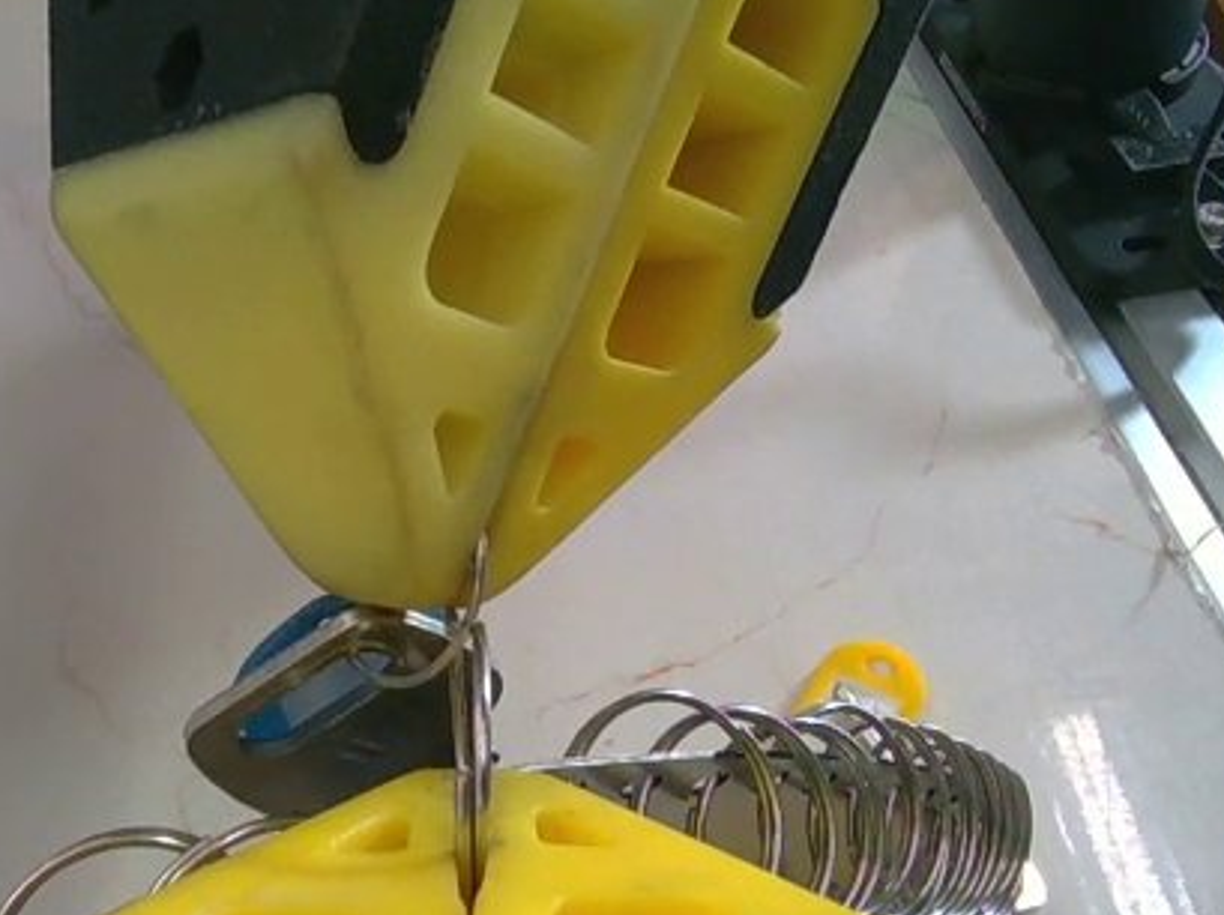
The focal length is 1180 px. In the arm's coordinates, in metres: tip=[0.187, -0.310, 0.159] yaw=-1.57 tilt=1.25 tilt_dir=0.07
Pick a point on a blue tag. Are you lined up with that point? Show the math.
Blue tag: at (300, 704)
Going straight down, the gripper lands at: (476, 839)
Offset right in the image ≈ -0.013 m
Offset up in the image ≈ 0.008 m
Image right, in the arm's axes = (cos(yaw), sin(yaw)) = (cos(-1.57), sin(-1.57)) = (0.001, -1.000)
Image up, in the arm's axes = (-sin(yaw), cos(yaw)) = (1.000, 0.001)
Move = offset right × image right + offset up × image up = -0.013 × (0.001, -1.000) + 0.008 × (1.000, 0.001) = (0.008, 0.013) m
Target = tip + move = (0.187, -0.310) + (0.008, 0.013) = (0.195, -0.297) m
Length of the move = √(0.008² + 0.013²) = 0.015 m
Lined up (within 0.02 m)? 0.015 < 0.02, so yes
